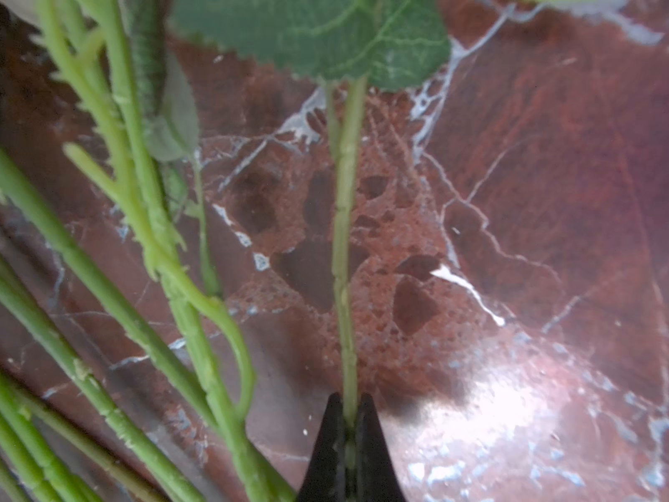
point-to-point distance the single green stem @ 342,260–the table @ 561,218 = 3 inches
the table @ 561,218 observed depth = 3 inches
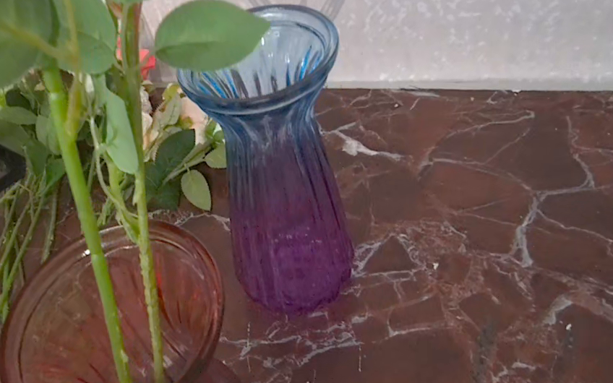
point-to-point distance the blue-and-purple vase @ 280,170–the point at 44,381 = 8 inches
the blue-and-purple vase @ 280,170 observed depth = 13 inches
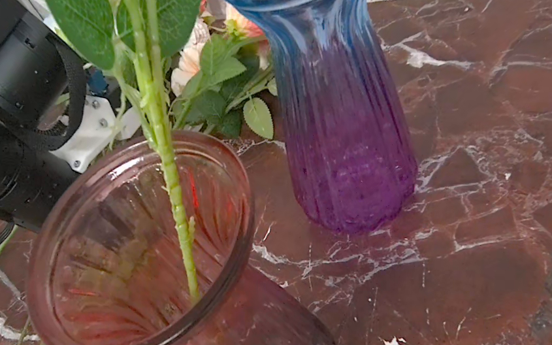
point-to-point distance the point at 92,209–the blue-and-purple vase @ 342,123 = 7 inches
the blue-and-purple vase @ 342,123 observed depth = 12 inches
